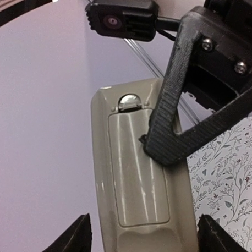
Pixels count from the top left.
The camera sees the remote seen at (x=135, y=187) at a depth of 8 cm.
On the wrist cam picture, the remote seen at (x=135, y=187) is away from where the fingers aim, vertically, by 3 cm up.
